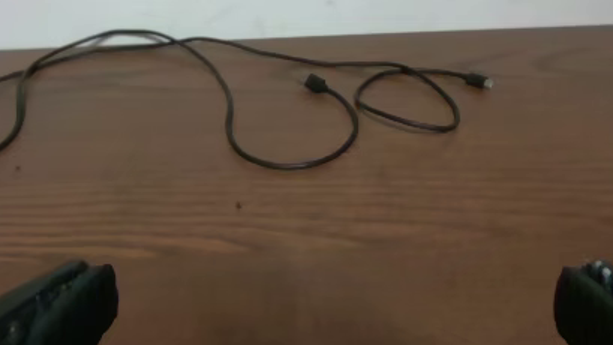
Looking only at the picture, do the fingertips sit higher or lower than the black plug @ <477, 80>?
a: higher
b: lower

b

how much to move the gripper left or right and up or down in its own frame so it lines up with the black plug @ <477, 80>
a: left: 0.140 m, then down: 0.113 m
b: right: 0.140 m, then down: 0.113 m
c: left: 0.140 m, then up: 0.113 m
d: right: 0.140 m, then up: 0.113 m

b

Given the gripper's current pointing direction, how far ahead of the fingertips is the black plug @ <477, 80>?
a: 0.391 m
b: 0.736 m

a

